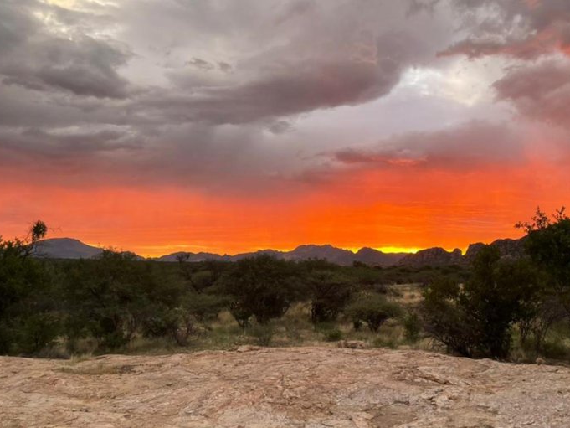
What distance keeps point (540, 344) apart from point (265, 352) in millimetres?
11559

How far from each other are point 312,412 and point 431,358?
192 inches

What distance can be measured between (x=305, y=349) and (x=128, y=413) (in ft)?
21.2

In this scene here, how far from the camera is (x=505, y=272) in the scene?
17992 mm

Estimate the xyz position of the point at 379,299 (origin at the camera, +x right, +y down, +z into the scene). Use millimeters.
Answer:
(5614, 5066, 29252)

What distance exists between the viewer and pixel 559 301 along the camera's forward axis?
18.9m

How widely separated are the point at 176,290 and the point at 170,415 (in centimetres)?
1865

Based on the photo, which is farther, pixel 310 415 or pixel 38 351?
pixel 38 351

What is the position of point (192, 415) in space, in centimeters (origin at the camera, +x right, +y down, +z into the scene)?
(-163, 355, 891)

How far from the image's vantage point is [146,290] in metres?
25.9

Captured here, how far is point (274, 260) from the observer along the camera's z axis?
33.3 m

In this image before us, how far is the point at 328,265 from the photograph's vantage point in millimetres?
42416

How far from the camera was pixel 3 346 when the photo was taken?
20.1 metres

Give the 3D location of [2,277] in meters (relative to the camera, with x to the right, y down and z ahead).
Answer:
(-10.64, 2.40, 19.45)

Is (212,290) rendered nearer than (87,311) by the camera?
No

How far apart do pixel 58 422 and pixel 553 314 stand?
17.6m

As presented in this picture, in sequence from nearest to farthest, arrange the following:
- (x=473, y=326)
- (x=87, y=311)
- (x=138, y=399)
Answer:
(x=138, y=399) → (x=473, y=326) → (x=87, y=311)

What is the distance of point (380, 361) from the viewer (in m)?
12.2

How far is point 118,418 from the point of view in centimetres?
877

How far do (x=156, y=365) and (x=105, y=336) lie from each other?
10382 millimetres

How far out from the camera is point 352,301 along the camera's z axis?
3130 centimetres

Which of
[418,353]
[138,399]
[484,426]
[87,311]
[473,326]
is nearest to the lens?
[484,426]

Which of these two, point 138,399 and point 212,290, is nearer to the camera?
point 138,399
